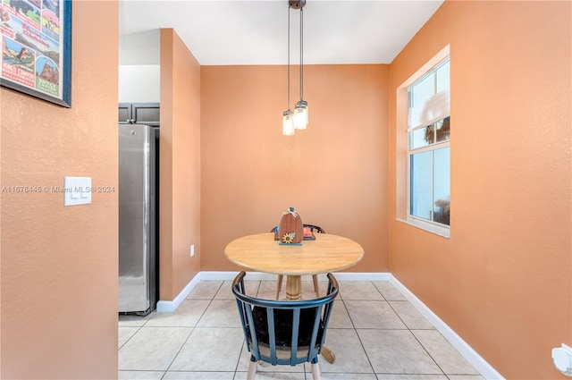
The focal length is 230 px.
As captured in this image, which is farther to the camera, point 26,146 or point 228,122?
point 228,122

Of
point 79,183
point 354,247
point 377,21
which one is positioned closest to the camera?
point 79,183

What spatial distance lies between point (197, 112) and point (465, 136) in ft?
9.26

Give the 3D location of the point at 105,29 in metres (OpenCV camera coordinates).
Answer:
(-0.87, -0.78, 1.13)

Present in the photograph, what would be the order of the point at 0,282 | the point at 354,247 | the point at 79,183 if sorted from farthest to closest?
the point at 354,247, the point at 79,183, the point at 0,282

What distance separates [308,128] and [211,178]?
1.44m

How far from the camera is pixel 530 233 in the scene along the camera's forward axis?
125cm

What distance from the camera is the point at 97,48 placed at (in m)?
1.09

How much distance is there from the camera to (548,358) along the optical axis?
3.83 feet

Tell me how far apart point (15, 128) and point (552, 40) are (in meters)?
2.28

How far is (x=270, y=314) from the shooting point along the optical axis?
1.05m

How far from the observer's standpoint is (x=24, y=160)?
790 millimetres

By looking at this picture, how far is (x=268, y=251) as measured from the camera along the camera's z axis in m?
1.71

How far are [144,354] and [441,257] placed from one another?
8.17ft

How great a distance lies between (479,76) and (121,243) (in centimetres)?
317

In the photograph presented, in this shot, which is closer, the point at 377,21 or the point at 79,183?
the point at 79,183

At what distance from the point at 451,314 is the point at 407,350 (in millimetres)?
481

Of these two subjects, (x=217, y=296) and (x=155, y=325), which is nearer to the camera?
(x=155, y=325)

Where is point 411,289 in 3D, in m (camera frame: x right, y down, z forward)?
(1.35, 1.06, 2.51)

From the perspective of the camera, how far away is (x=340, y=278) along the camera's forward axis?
305cm

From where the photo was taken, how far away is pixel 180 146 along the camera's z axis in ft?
8.21

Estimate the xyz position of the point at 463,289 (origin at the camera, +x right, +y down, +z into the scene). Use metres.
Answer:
(1.33, 0.74, 1.75)

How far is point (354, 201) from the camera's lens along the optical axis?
3072 millimetres
